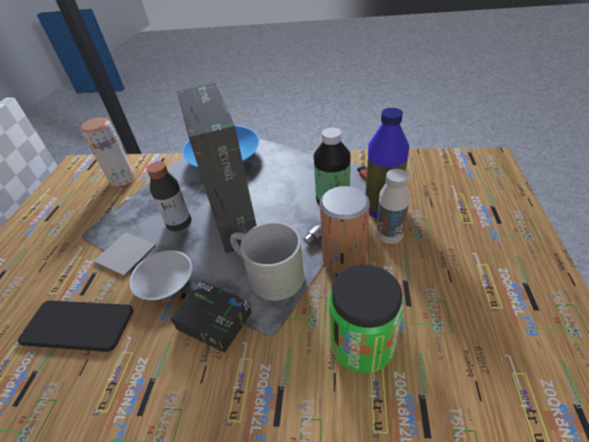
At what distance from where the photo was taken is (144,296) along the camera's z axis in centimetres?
54.1

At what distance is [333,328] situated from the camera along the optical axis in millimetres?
421

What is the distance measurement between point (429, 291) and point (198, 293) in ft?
1.07

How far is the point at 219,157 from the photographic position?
0.49m

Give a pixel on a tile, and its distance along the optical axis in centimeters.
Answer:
(124, 253), 62.5 centimeters

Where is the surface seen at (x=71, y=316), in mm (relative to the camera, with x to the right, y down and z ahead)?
(-323, 138, 539)

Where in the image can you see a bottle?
[385,155]

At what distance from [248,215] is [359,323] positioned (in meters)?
0.26

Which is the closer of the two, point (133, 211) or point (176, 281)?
point (176, 281)

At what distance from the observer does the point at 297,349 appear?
481 mm

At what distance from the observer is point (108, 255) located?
62.5 cm

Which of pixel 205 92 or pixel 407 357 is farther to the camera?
pixel 205 92

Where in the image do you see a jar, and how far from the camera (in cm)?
(364,317), 37.6 cm

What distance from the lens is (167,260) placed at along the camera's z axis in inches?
23.55

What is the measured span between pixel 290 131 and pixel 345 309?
2.44 m

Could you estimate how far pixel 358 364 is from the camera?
0.43m

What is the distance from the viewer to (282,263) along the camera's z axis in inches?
19.11

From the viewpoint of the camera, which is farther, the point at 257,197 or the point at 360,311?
the point at 257,197

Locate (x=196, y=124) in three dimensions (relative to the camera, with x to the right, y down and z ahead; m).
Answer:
(-0.127, -0.124, 0.482)

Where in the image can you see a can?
(108, 151)

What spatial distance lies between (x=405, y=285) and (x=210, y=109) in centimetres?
37.1
